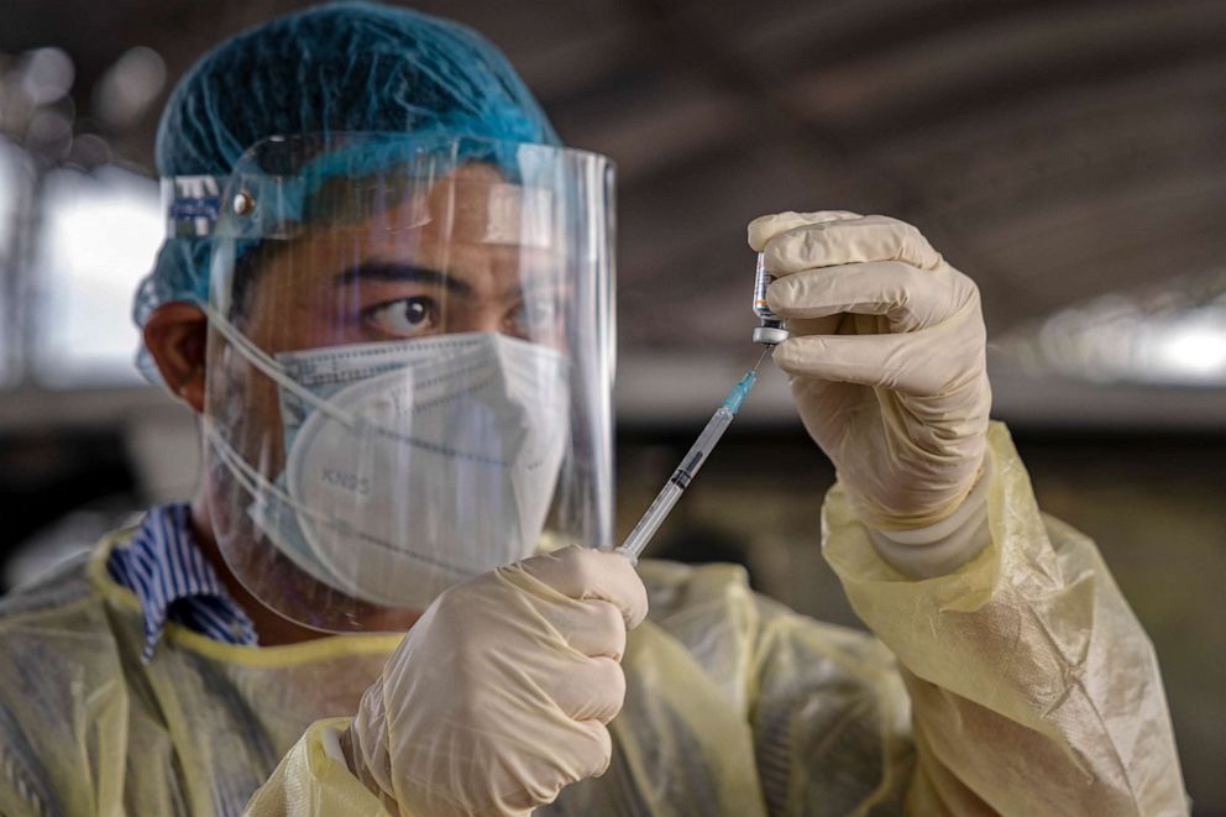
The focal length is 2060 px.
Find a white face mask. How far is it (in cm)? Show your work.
Pixel: (410, 460)
Opposite edges: (252, 504), (566, 418)
Size in the image = √((566 − 252)² + (504 − 418)²) = 326 px
Physical size ≈ 14.2 cm
Distance = focal length × physical size ÷ size in the image = 2060 × 14.2 ÷ 326 = 89.7 cm
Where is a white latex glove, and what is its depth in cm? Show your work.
Pixel: (880, 360)
Opposite edges: (823, 211), (944, 518)
Size in the image = √((944 − 823)² + (518 − 211)²) = 330 px
Physical size ≈ 13.3 cm
Distance = focal length × physical size ÷ size in the image = 2060 × 13.3 ÷ 330 = 83.0 cm
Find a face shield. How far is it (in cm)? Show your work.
Pixel: (405, 365)
Opposite edges: (339, 628), (461, 139)
Size in the image = √((461 − 339)² + (628 − 139)²) = 504 px
Physical size ≈ 22.1 cm
Distance = focal length × physical size ÷ size in the image = 2060 × 22.1 ÷ 504 = 90.3 cm
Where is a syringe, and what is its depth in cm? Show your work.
Pixel: (689, 466)
Opposite edges: (627, 558), (768, 347)
Size in the image = √((768 − 627)² + (558 − 347)²) = 254 px
Physical size ≈ 10.2 cm
Distance = focal length × physical size ÷ size in the image = 2060 × 10.2 ÷ 254 = 82.7 cm
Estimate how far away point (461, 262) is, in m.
0.91
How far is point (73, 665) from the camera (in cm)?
90.7
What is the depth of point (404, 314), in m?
0.91
